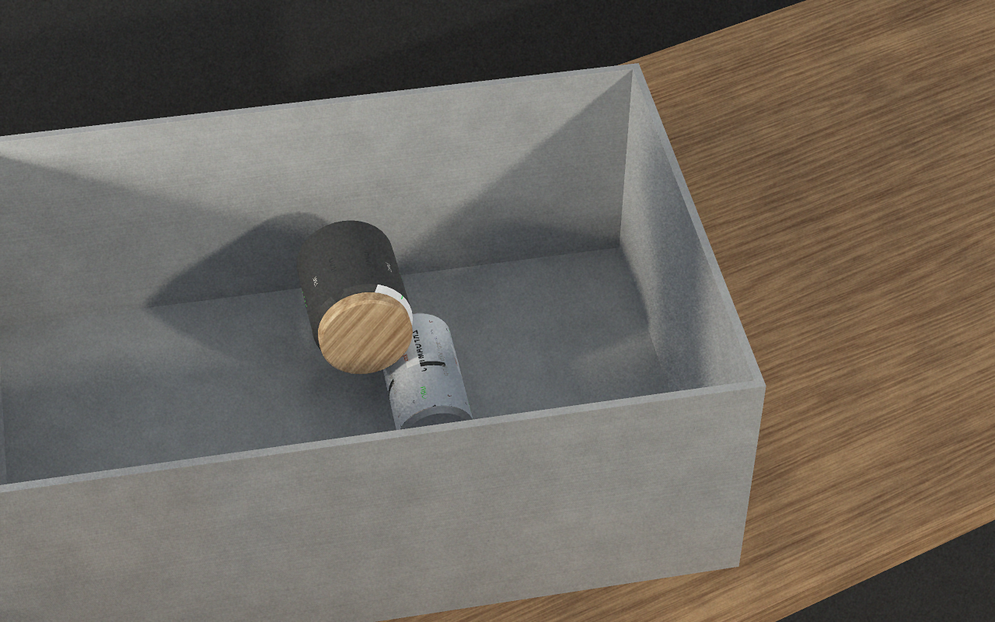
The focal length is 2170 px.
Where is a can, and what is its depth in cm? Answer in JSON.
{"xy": [427, 378], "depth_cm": 185.9}
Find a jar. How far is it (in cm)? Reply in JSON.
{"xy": [354, 297], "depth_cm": 182.9}
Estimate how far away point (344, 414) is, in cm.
191.7
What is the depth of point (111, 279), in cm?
197.5
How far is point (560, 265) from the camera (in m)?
2.06
